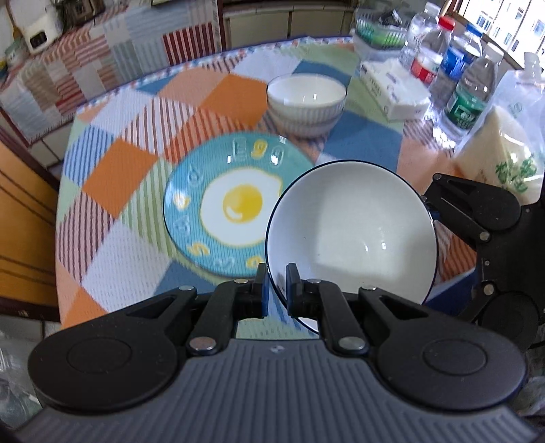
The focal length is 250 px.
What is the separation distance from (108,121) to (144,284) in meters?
0.362

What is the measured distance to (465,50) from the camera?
0.868ft

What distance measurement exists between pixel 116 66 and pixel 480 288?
1458mm

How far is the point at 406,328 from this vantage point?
62mm

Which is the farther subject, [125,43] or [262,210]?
[125,43]

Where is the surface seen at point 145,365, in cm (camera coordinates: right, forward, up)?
(-3.1, 4.7, -3.7)

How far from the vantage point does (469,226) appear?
0.480 feet

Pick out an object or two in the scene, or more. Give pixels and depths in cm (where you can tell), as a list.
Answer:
- patchwork cloth (111, 163): 38.3 cm
- bag (504, 153)
- teal fried-egg plate (221, 205): 32.2 cm
- white box (391, 88): 39.3 cm

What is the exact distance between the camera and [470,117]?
0.312 m

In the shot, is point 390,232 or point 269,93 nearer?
point 390,232

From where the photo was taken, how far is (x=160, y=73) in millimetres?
491

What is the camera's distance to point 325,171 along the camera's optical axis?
0.537 feet

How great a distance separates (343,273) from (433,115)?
43.4 cm

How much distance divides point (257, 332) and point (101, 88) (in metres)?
1.391

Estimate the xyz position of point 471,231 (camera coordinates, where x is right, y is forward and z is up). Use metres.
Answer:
(0.143, 0.143, -0.015)

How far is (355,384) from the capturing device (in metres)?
0.045

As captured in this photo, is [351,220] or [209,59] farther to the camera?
[209,59]

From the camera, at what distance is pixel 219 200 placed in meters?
0.325
